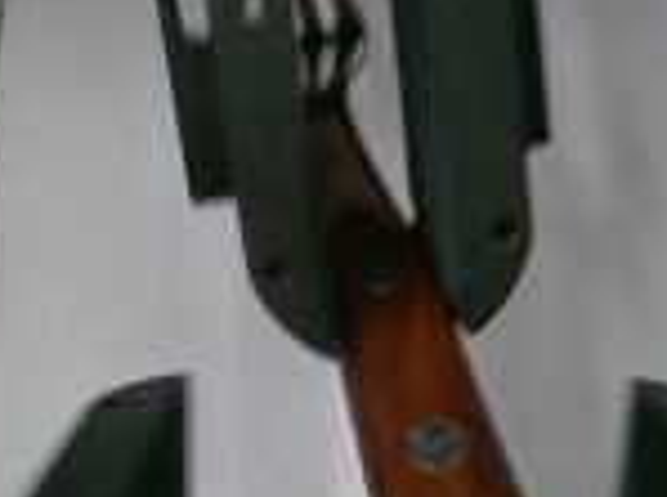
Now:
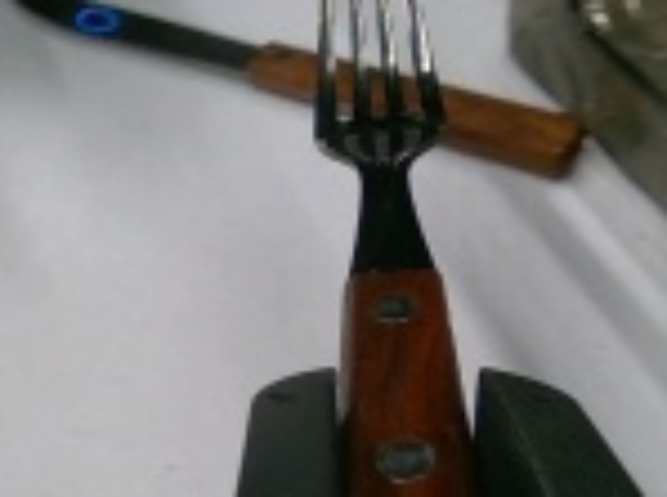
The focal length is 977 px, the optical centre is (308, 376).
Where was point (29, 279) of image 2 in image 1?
hidden
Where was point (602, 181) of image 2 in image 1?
out of view
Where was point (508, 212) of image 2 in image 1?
out of view
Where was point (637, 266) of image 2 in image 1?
out of view
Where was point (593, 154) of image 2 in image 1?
out of view
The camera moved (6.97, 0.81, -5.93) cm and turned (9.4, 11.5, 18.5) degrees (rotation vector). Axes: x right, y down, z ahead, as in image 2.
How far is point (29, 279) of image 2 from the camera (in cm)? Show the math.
Match in image 1: hidden, so can't triangulate
Depth ~ 25.8 cm
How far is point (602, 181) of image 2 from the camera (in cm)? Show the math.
Match in image 1: out of view, so can't triangulate
Depth ~ 24.7 cm
